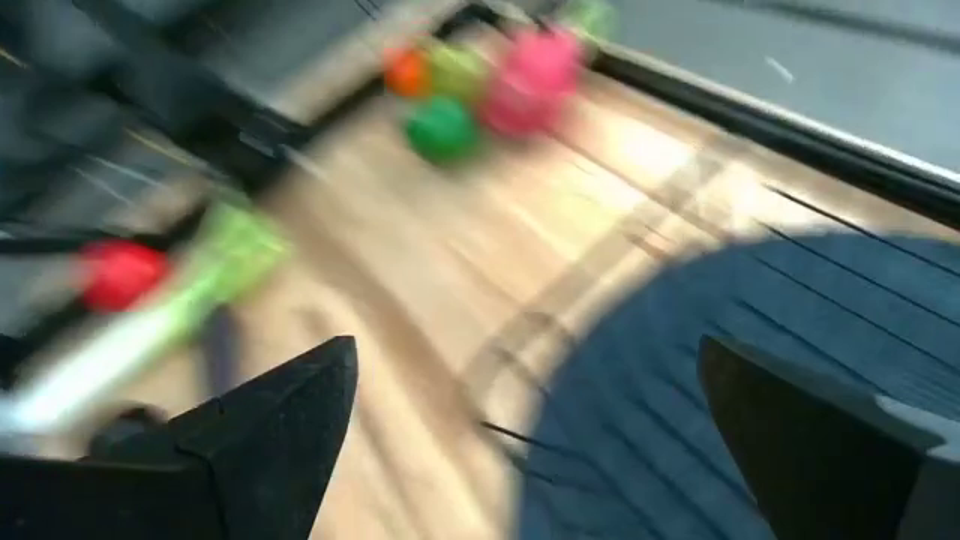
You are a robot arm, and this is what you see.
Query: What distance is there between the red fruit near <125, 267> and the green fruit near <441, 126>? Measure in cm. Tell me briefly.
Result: Close to 37.5 centimetres.
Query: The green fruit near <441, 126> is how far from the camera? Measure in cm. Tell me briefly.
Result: 48.7 centimetres.
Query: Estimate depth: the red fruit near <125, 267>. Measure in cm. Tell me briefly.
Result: Approximately 51.8 centimetres.
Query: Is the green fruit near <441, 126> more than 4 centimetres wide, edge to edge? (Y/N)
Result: Y
